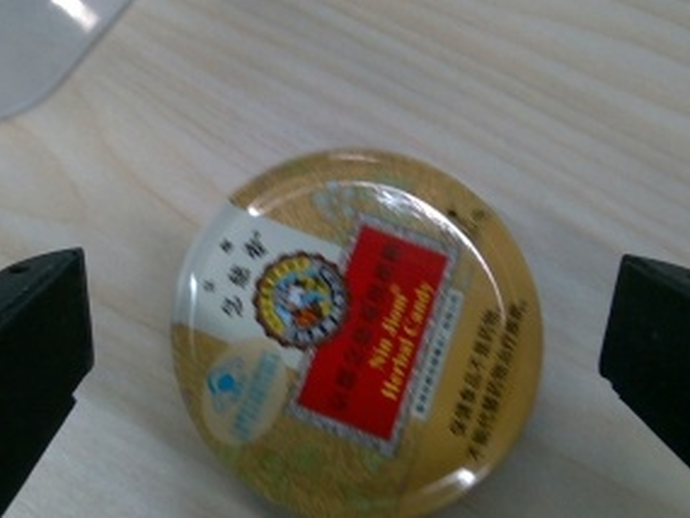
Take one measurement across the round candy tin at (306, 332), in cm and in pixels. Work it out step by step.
Actual size: about 6.9 cm
Edge pixels: (173, 332), (541, 332)
Size in the image = 541 - 173 = 368 px
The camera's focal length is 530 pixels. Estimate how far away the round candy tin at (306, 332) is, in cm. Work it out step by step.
Distance from the camera = focal length * actual size / size in the image = 530 * 6.9 / 368 = 9.9 cm
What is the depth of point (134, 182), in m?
0.128
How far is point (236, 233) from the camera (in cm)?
10.2
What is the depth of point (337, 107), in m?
0.134
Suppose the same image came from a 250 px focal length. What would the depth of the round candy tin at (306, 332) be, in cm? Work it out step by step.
Distance from the camera = focal length * actual size / size in the image = 250 * 6.9 / 368 = 4.7 cm
